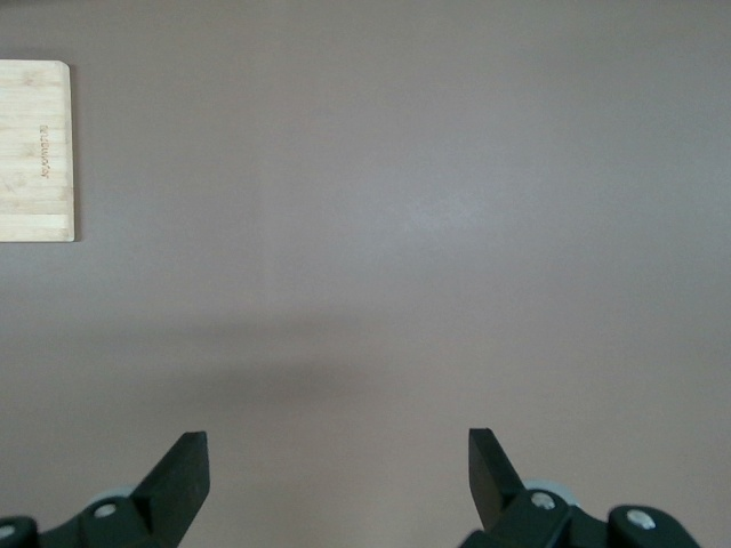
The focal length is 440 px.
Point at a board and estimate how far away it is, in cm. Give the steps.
Location: (37, 159)
Endpoints: (37, 61), (37, 241)
Apparent size = 241 − 61 = 180 px
Real size ≈ 24.1 cm
Depth = focal length × real size ÷ apparent size = 440 × 24.1 ÷ 180 = 58.9 cm
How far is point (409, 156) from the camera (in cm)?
60.7
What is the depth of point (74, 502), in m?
0.626
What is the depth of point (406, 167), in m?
0.608
